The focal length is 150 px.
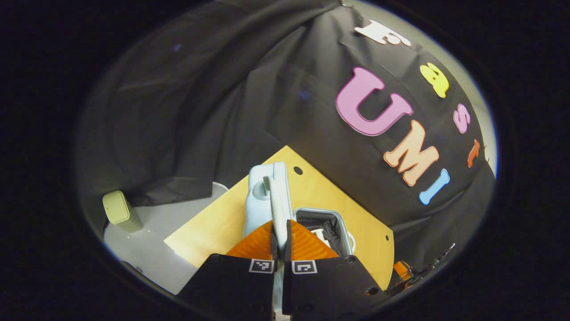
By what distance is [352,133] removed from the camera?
60.5 cm

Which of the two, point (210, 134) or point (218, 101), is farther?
point (210, 134)

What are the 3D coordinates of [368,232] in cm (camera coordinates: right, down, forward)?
(45.9, 43.5, 59.9)

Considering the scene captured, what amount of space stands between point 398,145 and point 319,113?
433 millimetres

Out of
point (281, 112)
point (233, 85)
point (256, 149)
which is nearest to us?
point (233, 85)

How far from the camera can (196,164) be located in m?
0.778

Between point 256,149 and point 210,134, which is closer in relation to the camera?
point 210,134

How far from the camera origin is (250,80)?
23.46 inches

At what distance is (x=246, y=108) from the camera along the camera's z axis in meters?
0.708

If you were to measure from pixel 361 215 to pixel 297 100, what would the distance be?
0.792m

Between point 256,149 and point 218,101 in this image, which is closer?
point 218,101

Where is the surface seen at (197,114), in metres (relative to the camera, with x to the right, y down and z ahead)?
(-0.401, -0.256, 0.534)

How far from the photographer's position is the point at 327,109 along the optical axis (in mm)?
595

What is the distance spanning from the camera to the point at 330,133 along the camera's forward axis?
0.647 m

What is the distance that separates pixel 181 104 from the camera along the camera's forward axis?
39.6cm

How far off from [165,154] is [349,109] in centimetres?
90.8

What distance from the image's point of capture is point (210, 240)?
249 millimetres

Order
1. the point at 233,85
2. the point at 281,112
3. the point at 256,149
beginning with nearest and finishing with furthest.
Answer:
1. the point at 233,85
2. the point at 281,112
3. the point at 256,149

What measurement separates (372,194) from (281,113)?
0.738 meters

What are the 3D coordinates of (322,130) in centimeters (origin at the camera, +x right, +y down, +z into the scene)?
(18.4, -18.2, 65.9)

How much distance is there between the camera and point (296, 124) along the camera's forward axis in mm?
706

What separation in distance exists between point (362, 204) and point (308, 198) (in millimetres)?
454

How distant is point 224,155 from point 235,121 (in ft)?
0.995
